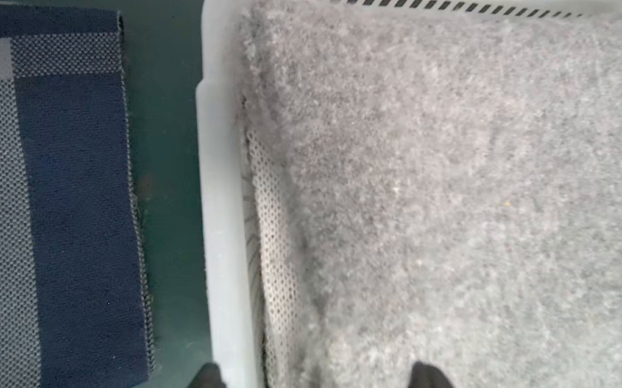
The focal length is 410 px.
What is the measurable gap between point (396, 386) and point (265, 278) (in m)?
0.06

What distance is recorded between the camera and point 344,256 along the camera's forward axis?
142 mm

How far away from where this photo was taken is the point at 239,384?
0.580 ft

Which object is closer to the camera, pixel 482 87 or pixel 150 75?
pixel 482 87

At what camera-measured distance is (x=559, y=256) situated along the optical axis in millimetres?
175

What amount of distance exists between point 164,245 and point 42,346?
0.08 metres

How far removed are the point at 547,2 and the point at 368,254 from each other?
0.22 m

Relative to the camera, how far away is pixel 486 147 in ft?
0.55

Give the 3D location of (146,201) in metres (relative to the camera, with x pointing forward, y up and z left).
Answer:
(0.265, -0.004, 0.104)

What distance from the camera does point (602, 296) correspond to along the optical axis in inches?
7.04

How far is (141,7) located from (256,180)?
0.558 feet

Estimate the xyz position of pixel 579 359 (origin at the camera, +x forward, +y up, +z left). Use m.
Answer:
(0.173, -0.065, -0.113)

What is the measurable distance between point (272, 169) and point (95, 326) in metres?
0.15

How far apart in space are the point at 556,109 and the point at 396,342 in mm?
127

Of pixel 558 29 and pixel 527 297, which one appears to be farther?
pixel 558 29

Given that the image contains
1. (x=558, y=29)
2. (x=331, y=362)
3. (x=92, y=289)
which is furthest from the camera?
(x=92, y=289)

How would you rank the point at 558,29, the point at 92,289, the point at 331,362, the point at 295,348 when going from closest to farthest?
the point at 331,362
the point at 295,348
the point at 558,29
the point at 92,289

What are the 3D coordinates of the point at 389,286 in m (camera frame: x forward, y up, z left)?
(0.145, -0.030, -0.028)

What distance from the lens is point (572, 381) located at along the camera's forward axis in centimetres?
17.3

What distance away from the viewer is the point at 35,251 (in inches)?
8.91

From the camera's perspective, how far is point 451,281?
15.3 centimetres

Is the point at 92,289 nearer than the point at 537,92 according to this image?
No

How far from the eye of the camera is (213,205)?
175mm
